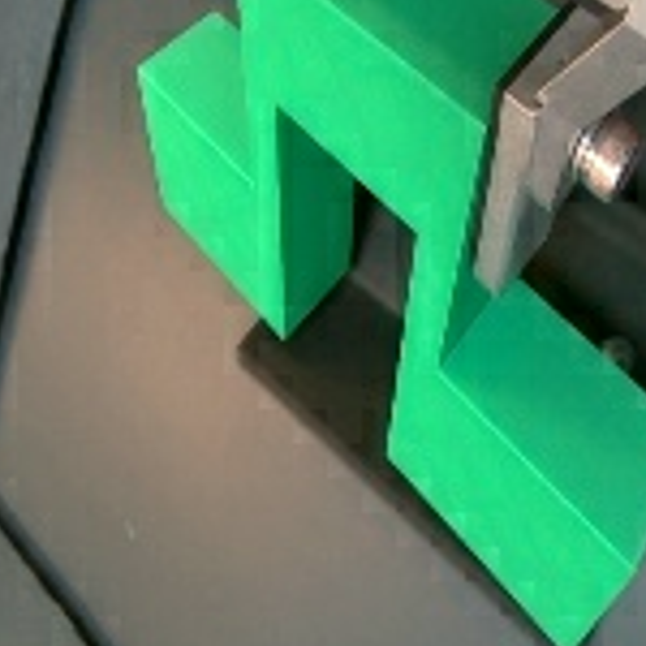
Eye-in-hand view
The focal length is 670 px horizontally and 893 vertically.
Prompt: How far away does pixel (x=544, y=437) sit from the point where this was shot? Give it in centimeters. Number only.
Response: 14.5

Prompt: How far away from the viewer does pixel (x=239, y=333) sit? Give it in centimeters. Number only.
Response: 26.3

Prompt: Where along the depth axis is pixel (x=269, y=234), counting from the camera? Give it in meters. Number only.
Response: 0.181

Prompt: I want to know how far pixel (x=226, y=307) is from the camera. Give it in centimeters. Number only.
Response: 26.5

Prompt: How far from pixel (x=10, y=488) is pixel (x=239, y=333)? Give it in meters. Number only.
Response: 0.155

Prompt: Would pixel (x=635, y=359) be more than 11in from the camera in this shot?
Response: No

